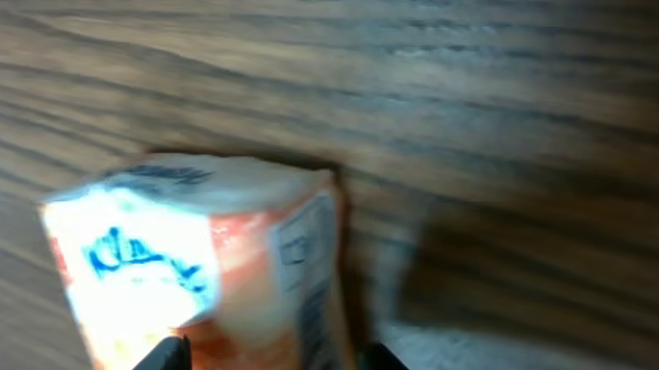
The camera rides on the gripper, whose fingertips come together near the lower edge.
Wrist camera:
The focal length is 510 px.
sideways alignment to the snack packet near <194, 238> (inches; positive means right) = -0.5
the snack packet near <194, 238> vertical offset from gripper line, tool frame (inches; count down as positive) = -1.1
